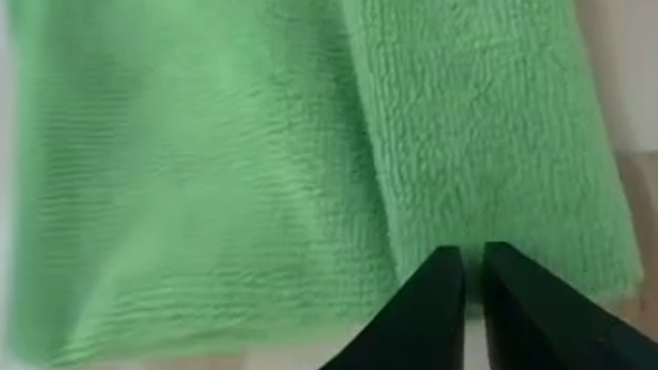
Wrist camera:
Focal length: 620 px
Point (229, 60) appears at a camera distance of 15 centimetres.
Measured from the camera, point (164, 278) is 15 centimetres away.
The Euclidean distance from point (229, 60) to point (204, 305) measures 6 centimetres.
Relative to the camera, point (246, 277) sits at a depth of 14 centimetres.
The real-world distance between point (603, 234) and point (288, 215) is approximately 7 centimetres.
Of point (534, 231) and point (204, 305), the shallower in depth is point (534, 231).
